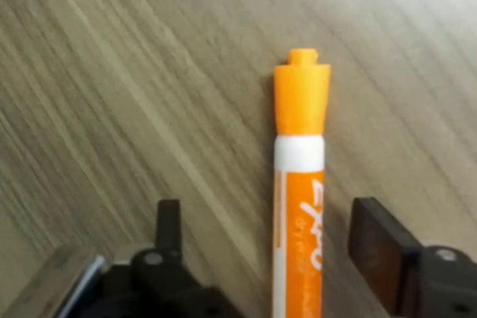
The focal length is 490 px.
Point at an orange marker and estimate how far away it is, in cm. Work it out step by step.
Position in the image: (302, 77)
Opposite edges: (274, 191), (322, 192)
Span in the image = √((322 - 274)² + (192 - 191)²) = 48 px
Actual span ≈ 1.7 cm
Depth = focal length × actual span / span in the image = 490 × 1.7 / 48 = 17.4 cm
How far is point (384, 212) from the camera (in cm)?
15.3
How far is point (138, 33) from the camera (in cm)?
18.6
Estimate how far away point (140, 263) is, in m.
0.12
